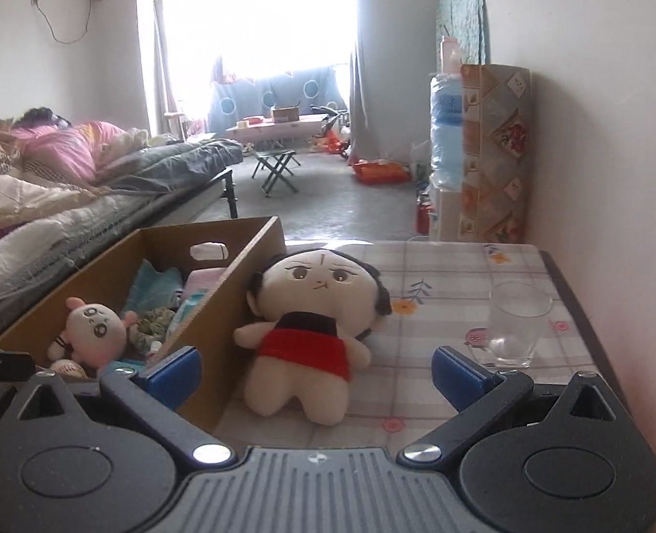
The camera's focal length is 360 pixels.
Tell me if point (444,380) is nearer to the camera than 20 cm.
yes
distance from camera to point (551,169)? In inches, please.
~30 in
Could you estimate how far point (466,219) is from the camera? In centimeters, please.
~103 cm
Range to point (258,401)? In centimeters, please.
~32 cm
